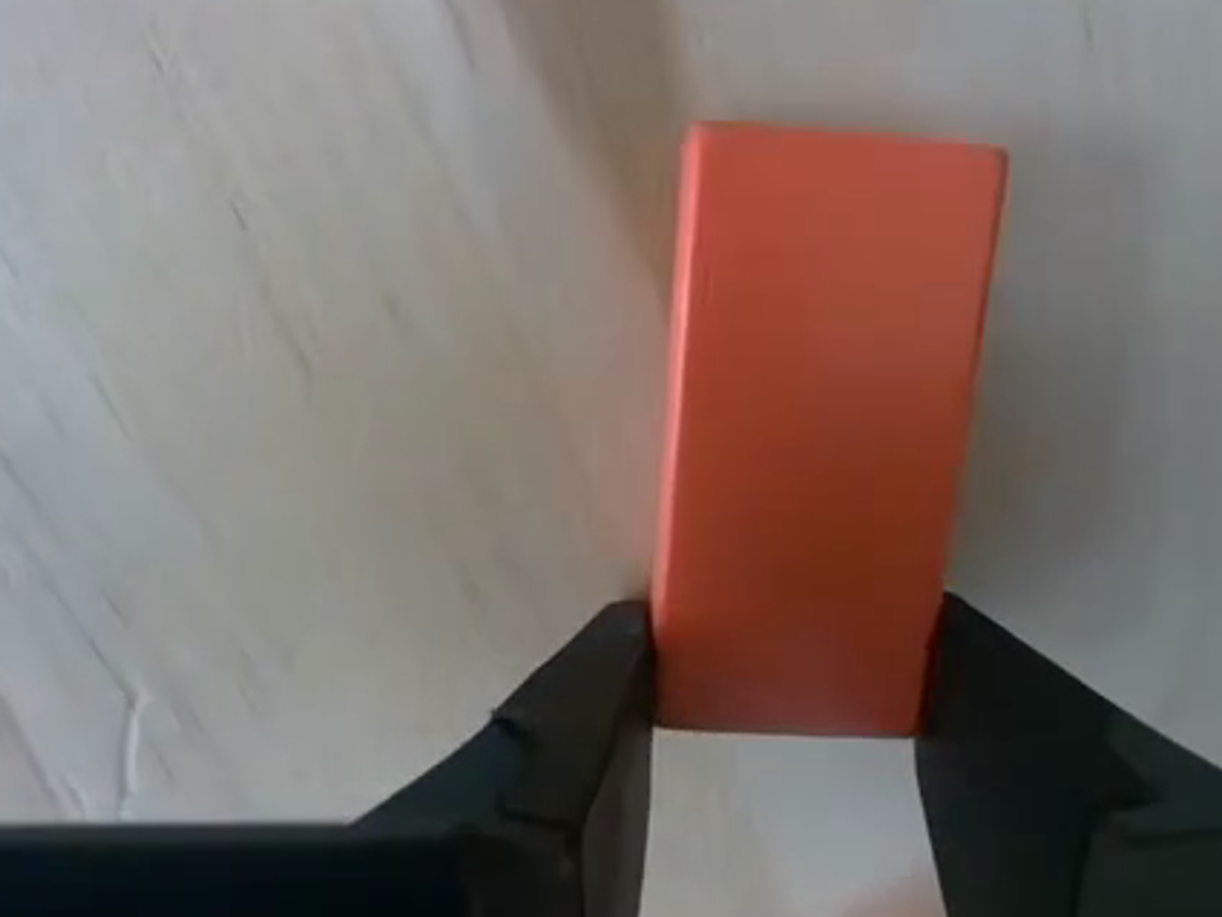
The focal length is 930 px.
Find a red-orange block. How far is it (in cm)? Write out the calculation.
Location: (835, 219)
Edge pixels: (795, 731), (847, 135)
Apparent size = √((847 - 795)² + (731 - 135)²) = 598 px
True size ≈ 5.7 cm
Distance from the camera = focal length × true size / apparent size = 930 × 5.7 / 598 = 8.9 cm
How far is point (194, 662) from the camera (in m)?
0.104
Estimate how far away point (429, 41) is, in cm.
9.0
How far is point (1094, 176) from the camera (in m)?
0.097
